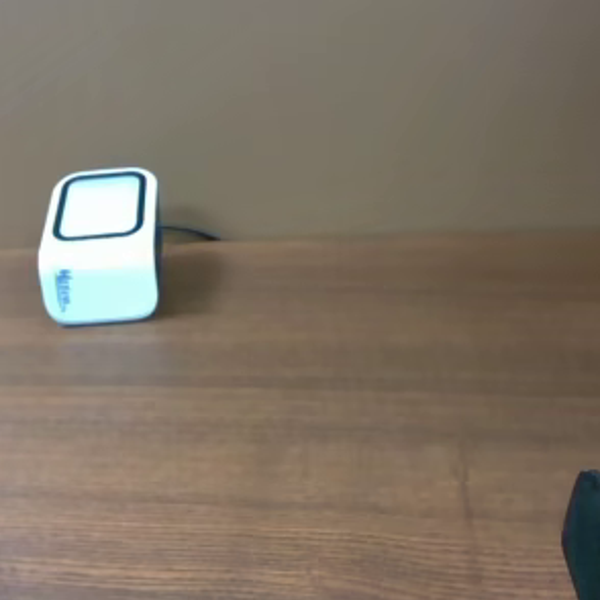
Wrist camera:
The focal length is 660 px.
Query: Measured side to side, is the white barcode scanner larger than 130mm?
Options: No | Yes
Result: No
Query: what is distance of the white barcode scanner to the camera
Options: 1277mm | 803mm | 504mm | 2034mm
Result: 504mm
